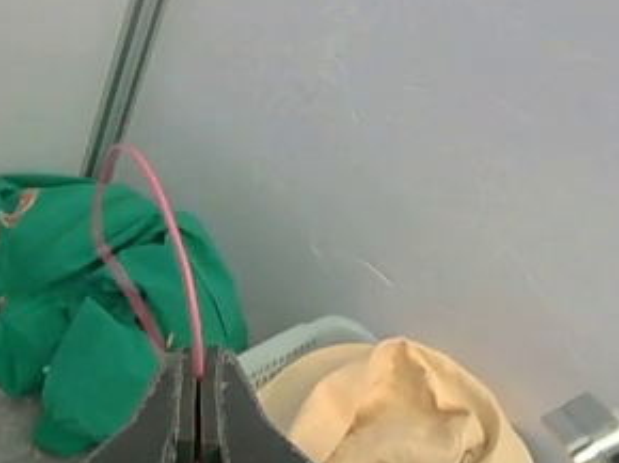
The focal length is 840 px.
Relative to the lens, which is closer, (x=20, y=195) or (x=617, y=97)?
(x=617, y=97)

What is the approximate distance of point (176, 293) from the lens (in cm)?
74.8

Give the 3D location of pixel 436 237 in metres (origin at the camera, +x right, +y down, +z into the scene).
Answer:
(0.116, 0.007, 0.798)

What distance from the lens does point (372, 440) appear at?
0.72 meters

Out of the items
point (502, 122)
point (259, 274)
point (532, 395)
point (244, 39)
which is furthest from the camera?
point (259, 274)

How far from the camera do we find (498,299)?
78.0 centimetres

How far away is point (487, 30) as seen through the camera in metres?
0.72

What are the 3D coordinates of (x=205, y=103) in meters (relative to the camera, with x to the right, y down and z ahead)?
(-0.113, -0.138, 0.903)

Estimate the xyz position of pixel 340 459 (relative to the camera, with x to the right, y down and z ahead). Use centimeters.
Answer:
(2.5, 19.2, 70.5)

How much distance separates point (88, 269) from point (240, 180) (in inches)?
8.67

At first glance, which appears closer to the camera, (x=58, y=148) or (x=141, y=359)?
(x=141, y=359)

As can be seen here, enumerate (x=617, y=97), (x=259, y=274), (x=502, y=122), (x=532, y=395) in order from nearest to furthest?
(x=617, y=97)
(x=502, y=122)
(x=532, y=395)
(x=259, y=274)

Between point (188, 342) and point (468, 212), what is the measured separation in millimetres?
277

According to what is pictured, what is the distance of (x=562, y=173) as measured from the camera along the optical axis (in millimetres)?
718

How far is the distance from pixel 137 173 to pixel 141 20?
0.18m

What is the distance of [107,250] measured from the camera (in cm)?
75.3

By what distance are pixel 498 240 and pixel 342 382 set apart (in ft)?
0.61

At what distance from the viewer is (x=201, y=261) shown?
779 millimetres

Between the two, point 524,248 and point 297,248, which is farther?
point 297,248

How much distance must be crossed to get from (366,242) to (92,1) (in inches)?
14.51

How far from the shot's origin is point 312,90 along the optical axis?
827 mm

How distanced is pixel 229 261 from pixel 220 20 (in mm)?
265

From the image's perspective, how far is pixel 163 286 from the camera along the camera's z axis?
744 mm
